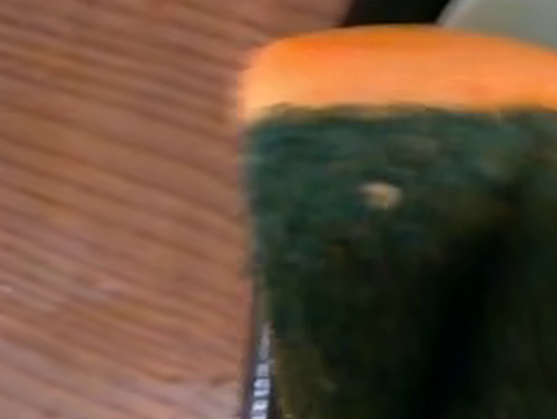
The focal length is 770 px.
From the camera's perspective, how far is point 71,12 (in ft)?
0.460

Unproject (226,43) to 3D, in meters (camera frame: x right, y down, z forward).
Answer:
(-0.008, -0.027, 0.128)

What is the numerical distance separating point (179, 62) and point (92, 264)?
39 mm

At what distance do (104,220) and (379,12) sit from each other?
0.061 m

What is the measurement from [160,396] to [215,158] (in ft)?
0.142

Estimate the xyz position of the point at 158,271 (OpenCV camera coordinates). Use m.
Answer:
(-0.020, 0.011, 0.137)

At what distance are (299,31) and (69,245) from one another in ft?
0.188

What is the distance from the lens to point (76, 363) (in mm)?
145

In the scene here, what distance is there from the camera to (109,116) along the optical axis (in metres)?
0.139

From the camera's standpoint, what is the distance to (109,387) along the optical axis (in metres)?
0.143

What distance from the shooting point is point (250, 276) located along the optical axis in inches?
5.09

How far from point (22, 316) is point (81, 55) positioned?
49 millimetres

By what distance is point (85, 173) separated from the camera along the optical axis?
14.1 cm

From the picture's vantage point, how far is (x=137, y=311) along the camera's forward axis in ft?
0.456

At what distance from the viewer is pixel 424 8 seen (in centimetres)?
11.0

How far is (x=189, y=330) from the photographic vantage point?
0.443ft

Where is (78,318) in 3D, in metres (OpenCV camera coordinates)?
(-0.035, 0.020, 0.144)

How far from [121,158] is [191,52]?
0.074ft
